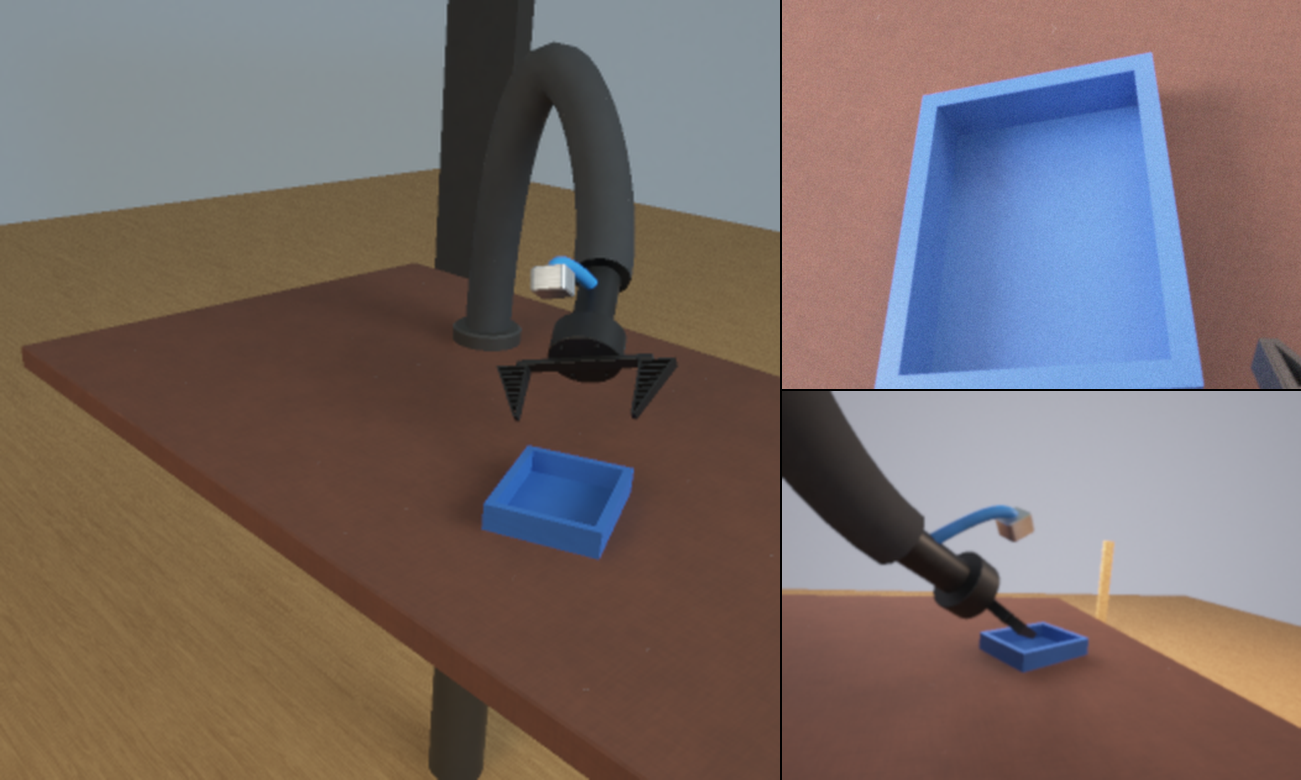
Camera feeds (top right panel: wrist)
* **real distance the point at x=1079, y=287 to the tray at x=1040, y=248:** 2.2 centimetres
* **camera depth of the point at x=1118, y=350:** 15.9 centimetres
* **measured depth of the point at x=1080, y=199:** 19.1 centimetres
